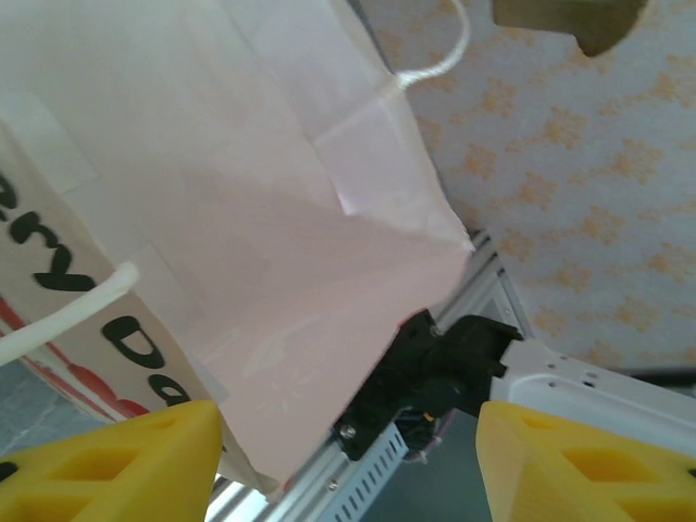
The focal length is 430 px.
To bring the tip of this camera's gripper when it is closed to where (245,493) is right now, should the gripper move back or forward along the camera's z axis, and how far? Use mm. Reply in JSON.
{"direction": "forward", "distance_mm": 256}

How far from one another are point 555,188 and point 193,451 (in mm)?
615

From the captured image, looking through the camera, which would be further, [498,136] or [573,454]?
[498,136]

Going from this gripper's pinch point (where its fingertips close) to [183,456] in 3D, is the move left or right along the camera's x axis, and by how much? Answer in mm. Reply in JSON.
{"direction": "left", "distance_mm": 29}

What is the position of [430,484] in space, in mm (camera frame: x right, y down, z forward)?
(106, 269, 513)

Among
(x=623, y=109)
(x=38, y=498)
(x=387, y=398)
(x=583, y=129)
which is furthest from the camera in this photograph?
(x=583, y=129)

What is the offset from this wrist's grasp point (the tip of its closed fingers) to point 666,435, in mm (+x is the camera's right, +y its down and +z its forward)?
(213, 80, 187)

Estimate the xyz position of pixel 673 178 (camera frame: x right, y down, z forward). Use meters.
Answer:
(0.385, -0.097, 0.493)

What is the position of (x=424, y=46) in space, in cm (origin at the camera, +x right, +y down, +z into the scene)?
(11.8, -31.0, 61.0)

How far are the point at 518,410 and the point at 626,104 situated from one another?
544 mm

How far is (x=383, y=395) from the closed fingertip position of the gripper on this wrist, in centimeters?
35.7

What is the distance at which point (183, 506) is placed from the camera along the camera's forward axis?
0.074 meters

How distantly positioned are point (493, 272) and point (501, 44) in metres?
0.323

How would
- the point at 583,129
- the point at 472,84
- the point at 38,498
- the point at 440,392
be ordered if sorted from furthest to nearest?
the point at 472,84 > the point at 583,129 > the point at 440,392 > the point at 38,498

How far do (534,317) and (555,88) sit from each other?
0.353 meters

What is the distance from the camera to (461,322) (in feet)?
1.335

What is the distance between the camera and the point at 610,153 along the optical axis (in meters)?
0.523

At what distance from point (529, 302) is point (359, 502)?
1.401ft

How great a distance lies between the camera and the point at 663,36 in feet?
1.456

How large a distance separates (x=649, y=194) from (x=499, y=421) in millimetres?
566

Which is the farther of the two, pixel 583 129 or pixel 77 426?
pixel 583 129

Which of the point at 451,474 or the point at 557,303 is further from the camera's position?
the point at 557,303

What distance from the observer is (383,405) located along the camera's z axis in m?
0.436

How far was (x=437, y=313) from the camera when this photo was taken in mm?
560

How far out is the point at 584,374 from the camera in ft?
1.084

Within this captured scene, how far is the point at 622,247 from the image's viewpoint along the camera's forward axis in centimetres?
56.3

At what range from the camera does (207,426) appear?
0.279 feet
